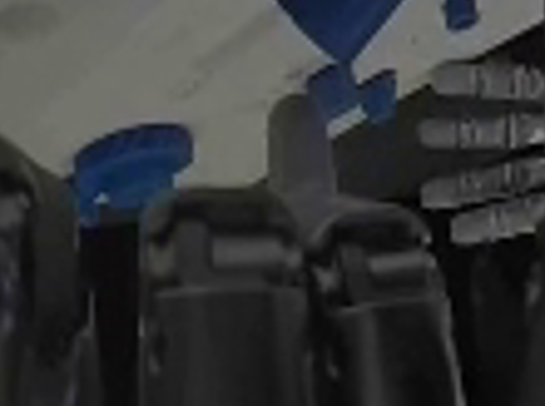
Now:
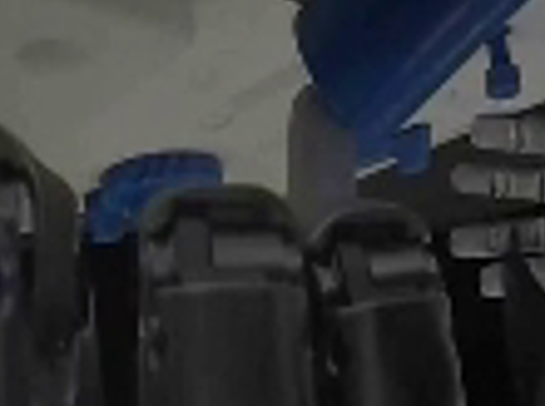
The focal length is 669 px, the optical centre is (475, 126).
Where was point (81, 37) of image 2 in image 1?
out of view
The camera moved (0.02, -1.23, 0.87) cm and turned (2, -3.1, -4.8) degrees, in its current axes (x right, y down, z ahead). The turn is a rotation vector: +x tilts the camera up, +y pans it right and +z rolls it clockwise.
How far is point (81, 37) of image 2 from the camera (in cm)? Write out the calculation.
In image 1: out of view, so can't triangulate
Depth by eye ≈ 15.7 cm
